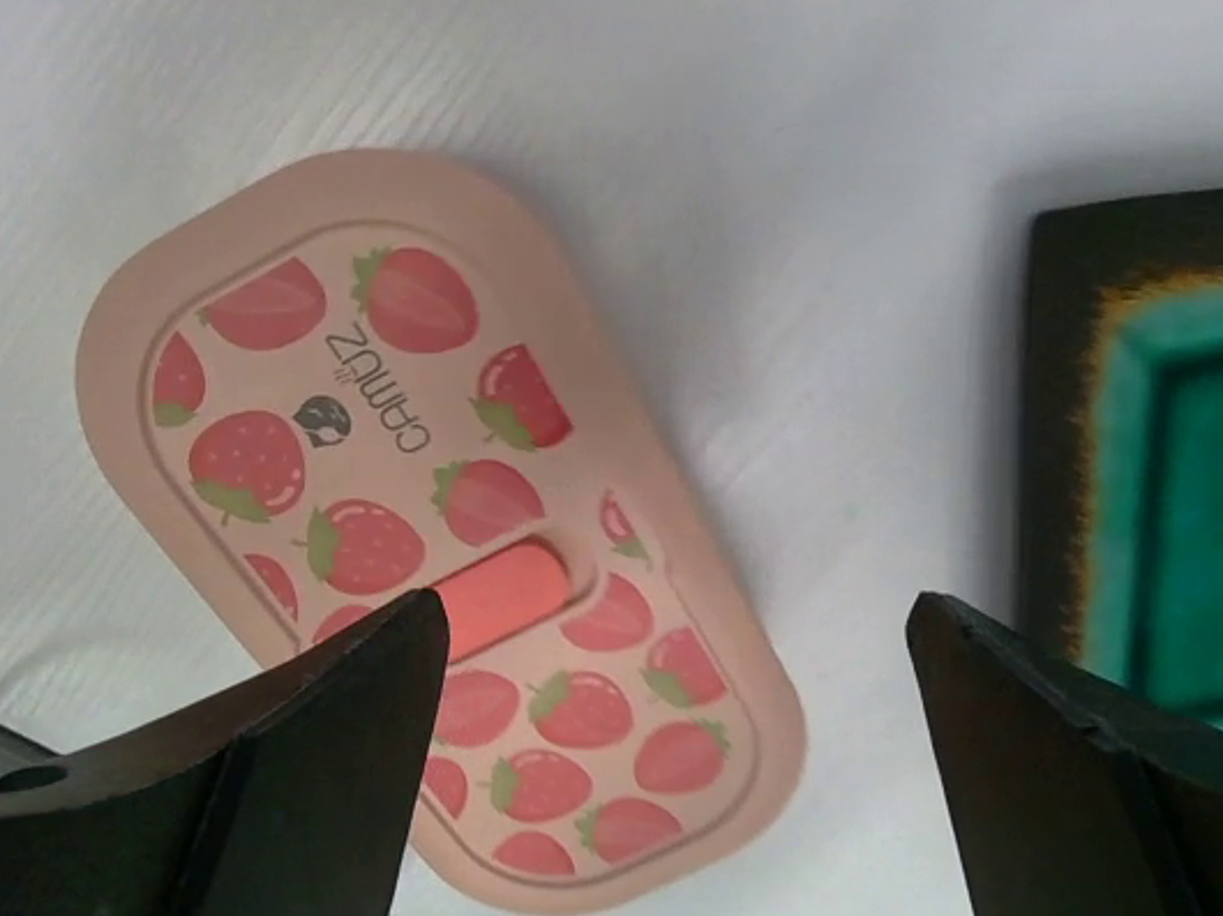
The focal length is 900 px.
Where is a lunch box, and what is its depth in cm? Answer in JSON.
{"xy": [416, 474], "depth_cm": 18.8}
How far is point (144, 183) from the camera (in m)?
0.205
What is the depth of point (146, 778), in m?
0.074
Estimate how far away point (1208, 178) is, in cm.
23.4
